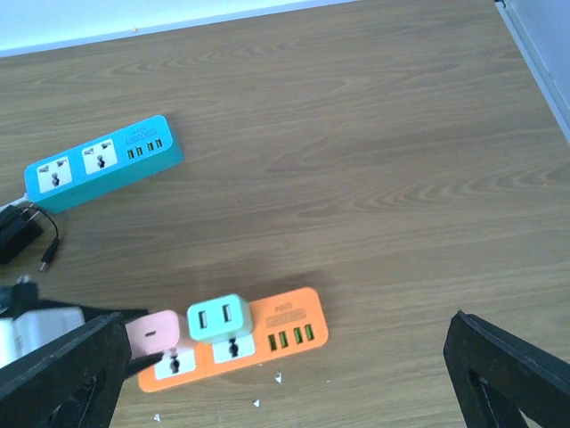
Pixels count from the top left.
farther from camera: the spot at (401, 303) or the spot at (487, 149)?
spot at (487, 149)
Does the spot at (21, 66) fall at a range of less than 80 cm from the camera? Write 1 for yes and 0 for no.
1
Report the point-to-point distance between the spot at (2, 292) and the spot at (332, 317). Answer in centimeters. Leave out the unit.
24.2
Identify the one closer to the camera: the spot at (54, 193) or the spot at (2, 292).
spot at (2, 292)
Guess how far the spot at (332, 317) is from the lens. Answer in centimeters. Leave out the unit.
31.7
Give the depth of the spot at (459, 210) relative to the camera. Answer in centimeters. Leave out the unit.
34.6
